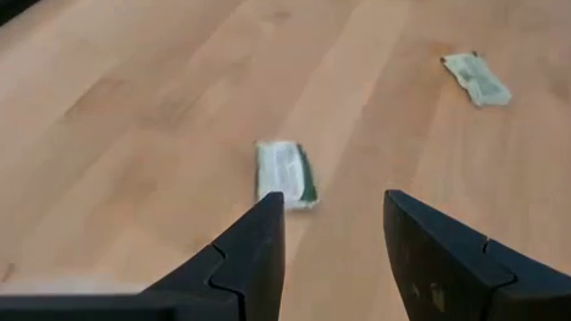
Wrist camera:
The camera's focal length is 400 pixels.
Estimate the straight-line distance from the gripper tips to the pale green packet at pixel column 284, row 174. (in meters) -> 0.15 m
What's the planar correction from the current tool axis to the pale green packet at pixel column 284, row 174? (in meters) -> 0.02 m left, 0.06 m down
